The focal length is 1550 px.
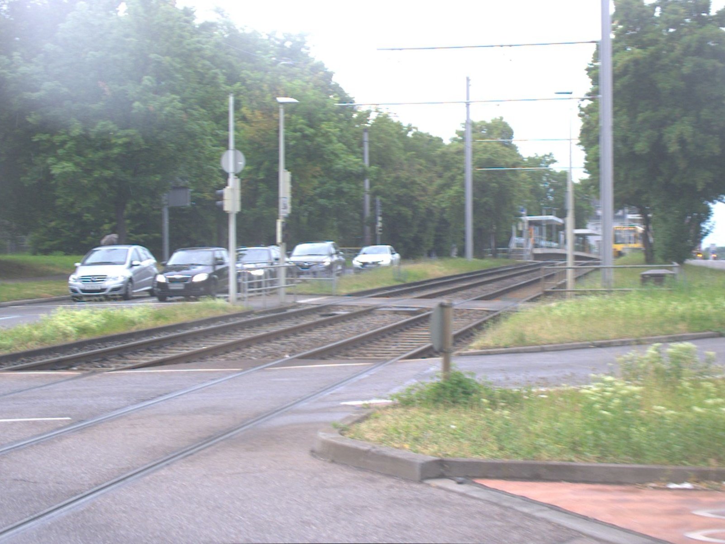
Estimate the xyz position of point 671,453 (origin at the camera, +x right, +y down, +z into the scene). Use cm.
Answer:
(190, 111, 956)

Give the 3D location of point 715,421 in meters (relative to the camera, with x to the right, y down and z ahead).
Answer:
(2.20, 0.93, 9.71)

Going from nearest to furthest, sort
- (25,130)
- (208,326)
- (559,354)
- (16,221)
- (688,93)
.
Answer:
1. (559,354)
2. (208,326)
3. (688,93)
4. (25,130)
5. (16,221)

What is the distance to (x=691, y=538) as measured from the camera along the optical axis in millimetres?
7837

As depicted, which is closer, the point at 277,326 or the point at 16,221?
the point at 277,326

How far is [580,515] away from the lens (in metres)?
8.52

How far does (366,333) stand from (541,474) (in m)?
21.0

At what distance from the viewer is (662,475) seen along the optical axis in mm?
9356

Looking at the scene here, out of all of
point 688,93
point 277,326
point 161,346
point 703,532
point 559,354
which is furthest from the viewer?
point 688,93

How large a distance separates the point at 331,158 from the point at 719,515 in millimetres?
68060

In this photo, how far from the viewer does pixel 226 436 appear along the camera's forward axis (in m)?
13.1

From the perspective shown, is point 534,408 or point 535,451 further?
point 534,408

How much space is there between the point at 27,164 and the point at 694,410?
4971 centimetres

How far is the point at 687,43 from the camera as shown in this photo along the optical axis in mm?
52692

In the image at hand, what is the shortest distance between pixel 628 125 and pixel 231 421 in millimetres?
40541

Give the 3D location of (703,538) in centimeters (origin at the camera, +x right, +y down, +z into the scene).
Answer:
(171, 133, 781)

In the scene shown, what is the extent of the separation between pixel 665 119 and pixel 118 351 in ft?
101

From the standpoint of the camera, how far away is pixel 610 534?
8.03 meters

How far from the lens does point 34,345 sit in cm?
2333

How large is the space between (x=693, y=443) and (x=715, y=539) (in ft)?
6.42

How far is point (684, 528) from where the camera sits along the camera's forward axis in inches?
319

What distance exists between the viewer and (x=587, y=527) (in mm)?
8152

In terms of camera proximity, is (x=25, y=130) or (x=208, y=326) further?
(x=25, y=130)
